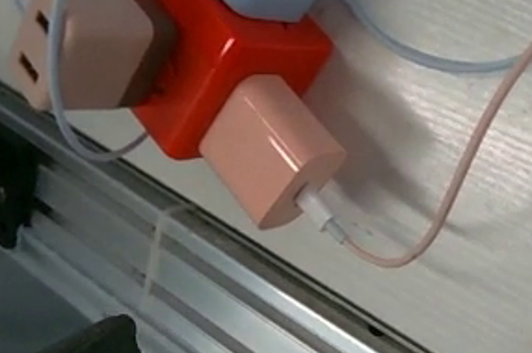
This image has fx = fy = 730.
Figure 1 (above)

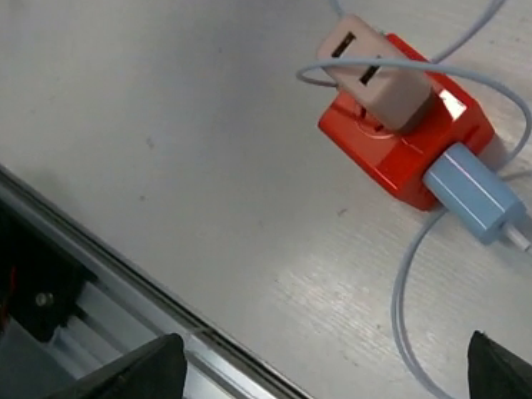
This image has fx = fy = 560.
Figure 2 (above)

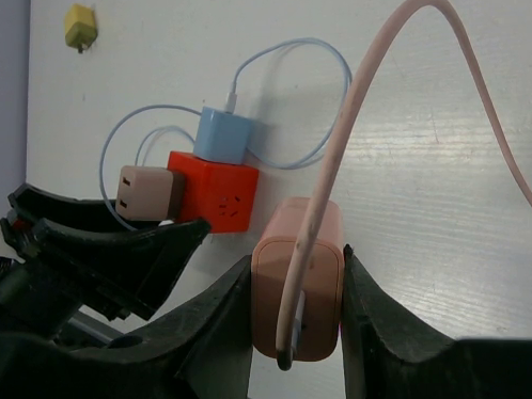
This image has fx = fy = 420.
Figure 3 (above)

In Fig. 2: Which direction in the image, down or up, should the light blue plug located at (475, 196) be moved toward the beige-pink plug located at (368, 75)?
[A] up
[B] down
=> [A]
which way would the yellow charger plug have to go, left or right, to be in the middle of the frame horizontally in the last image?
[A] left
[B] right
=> [B]
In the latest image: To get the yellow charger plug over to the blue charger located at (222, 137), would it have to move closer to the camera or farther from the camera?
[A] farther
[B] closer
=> [B]
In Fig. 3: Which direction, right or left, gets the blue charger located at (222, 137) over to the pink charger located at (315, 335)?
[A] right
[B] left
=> [A]
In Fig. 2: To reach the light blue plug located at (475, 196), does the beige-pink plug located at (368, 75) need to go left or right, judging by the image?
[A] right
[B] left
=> [A]
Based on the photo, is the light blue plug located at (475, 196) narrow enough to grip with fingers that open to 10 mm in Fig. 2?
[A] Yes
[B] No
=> [B]
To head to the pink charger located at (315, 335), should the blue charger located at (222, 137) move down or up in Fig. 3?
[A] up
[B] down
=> [B]
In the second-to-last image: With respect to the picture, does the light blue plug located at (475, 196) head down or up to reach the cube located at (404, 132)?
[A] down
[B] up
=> [B]
